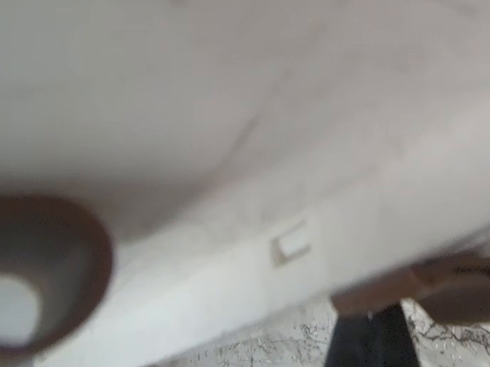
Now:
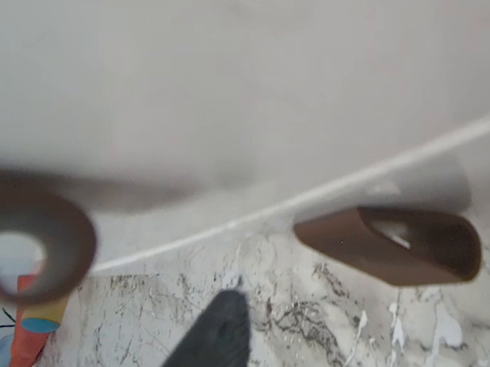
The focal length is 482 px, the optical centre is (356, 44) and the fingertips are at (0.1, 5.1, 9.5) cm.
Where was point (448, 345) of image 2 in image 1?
out of view
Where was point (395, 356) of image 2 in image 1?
out of view
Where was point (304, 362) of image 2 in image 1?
[462, 360]
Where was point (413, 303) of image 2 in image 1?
out of view
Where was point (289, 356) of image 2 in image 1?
[445, 360]
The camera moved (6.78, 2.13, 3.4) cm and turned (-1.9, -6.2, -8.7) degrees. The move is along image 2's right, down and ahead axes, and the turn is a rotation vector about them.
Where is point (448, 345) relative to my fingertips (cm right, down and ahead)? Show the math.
Match in image 1: out of view, so can't triangulate
Estimated depth: about 13.3 cm
Right of the camera: about 2.5 cm
Down from the camera: about 7.8 cm
From the fingertips = (right, down, depth) - fingertips = (2.5, 7.8, 13.3) - (0.1, 5.1, 9.5) = (2.4, 2.7, 3.8) cm
Between the fingers? no
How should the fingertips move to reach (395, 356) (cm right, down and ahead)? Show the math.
Match in image 1: out of view, so can't triangulate
Estimated depth: about 14.5 cm
Right of the camera: about 1.2 cm
Down from the camera: about 8.8 cm
From the fingertips = (right, down, depth) - fingertips = (1.2, 8.8, 14.5) - (0.1, 5.1, 9.5) = (1.1, 3.7, 5.0) cm
Between the fingers? no
